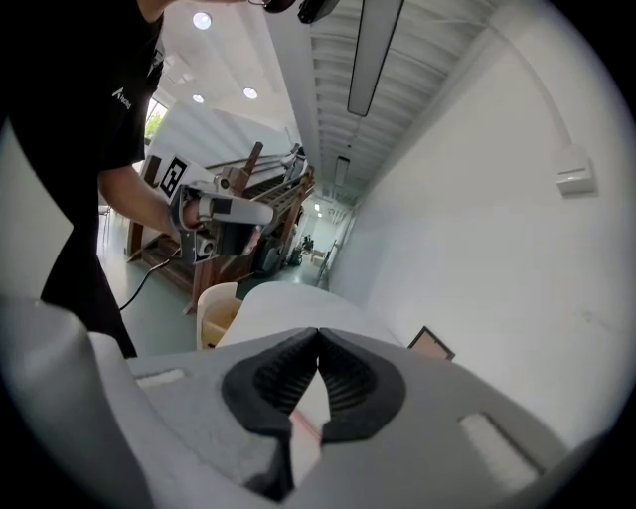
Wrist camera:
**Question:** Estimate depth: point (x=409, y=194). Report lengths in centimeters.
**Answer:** 97.6

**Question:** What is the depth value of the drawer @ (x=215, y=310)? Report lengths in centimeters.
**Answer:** 57.2

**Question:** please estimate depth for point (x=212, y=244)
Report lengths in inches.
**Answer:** 8.1

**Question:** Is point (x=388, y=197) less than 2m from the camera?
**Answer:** Yes

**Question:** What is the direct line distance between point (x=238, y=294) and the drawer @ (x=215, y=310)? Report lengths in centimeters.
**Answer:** 143.5

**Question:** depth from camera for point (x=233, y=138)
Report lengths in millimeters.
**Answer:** 2399

